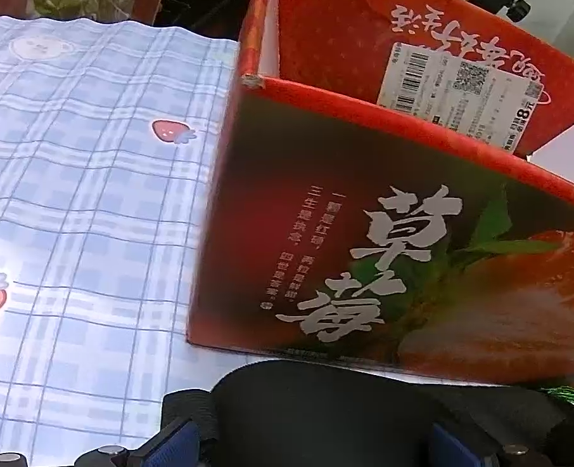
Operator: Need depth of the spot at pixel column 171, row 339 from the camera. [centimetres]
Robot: 20.0 cm.
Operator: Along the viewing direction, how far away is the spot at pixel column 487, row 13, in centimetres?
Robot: Estimated at 29.8 cm.
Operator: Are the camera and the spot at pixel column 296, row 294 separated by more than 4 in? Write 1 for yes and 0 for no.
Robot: 1
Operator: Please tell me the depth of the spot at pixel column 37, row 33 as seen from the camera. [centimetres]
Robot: Estimated at 36.7 cm.
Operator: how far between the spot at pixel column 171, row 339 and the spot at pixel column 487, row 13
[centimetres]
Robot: I get 30.3 cm.
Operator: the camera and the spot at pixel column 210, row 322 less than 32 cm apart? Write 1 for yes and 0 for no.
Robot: 1
